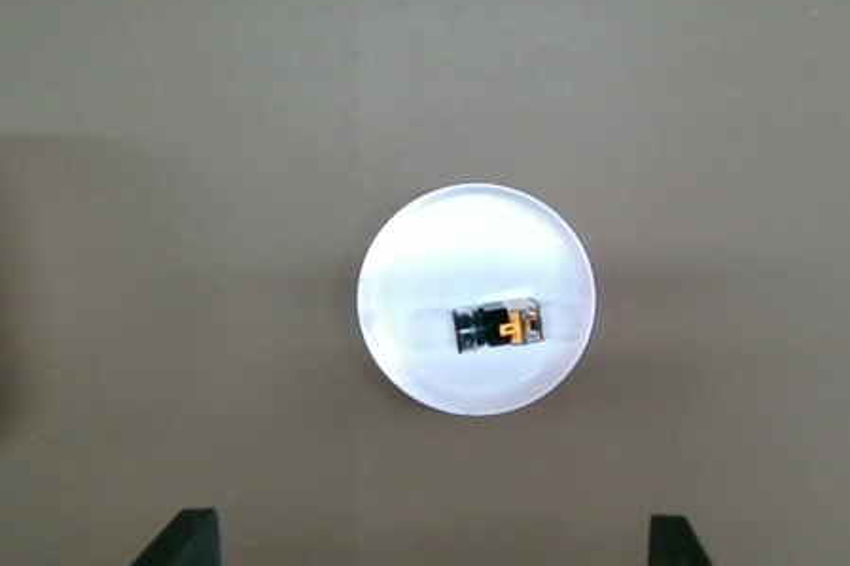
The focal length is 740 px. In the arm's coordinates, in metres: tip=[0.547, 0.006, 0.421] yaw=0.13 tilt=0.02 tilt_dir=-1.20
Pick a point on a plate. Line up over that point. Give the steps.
Plate: at (445, 248)
Spot straight below the gripper: (467, 267)
Gap right in the picture ≈ -0.017 m
Gap up in the picture ≈ 0.015 m
Picture right, in the arm's axes = (cos(yaw), sin(yaw)) = (cos(0.13), sin(0.13)) = (0.992, 0.130)
Picture up, in the arm's axes = (-sin(yaw), cos(yaw)) = (-0.130, 0.992)
Move = gap right · picture right + gap up · picture up = -0.017 · (0.992, 0.130) + 0.015 · (-0.130, 0.992) = (-0.019, 0.013) m
New position = tip + move = (0.547, 0.006) + (-0.019, 0.013) = (0.528, 0.019) m
Length of the move = √((-0.019)² + 0.013²) = 0.023 m
Lined up before moving (within 0.02 m)? 0.023 ≥ 0.02, so no
